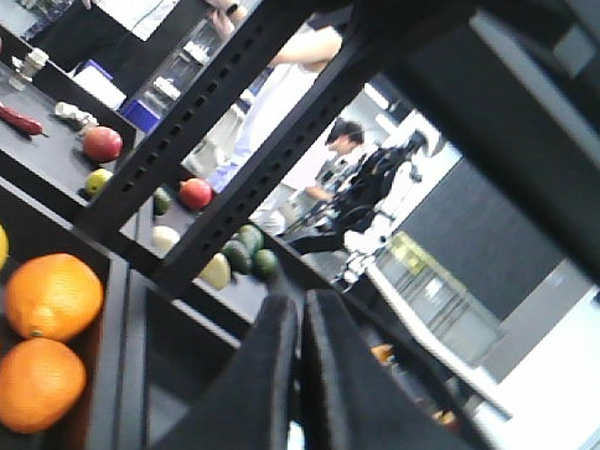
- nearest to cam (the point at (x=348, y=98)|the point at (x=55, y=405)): point at (x=55, y=405)
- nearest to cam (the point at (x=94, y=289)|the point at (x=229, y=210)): point at (x=94, y=289)
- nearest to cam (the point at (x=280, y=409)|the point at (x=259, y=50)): point at (x=280, y=409)
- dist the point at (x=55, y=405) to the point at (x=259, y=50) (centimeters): 48.1
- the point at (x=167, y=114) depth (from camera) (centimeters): 77.7
